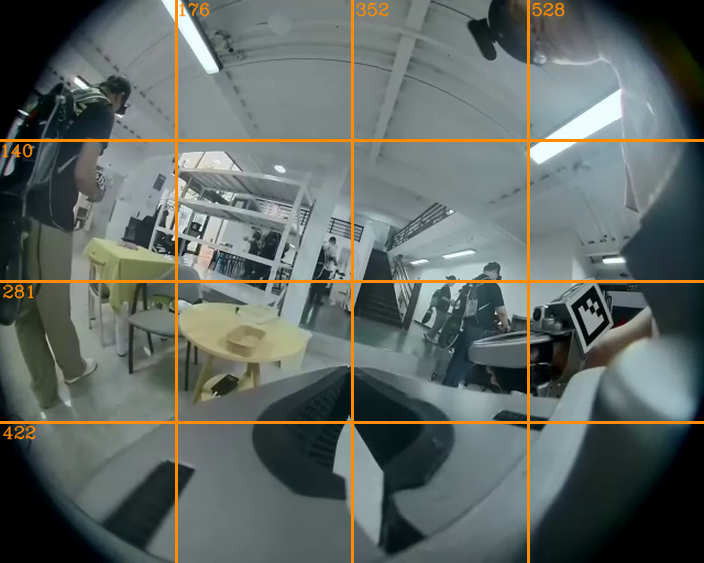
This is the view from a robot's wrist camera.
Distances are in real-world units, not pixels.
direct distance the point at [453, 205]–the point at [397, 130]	139 centimetres
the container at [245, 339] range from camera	57 centimetres
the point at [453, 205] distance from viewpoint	221 centimetres
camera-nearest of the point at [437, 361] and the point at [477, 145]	The point at [477, 145]
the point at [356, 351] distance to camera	214 centimetres
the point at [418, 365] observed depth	217 centimetres
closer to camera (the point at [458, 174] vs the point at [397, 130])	The point at [397, 130]
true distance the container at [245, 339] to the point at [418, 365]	235 centimetres
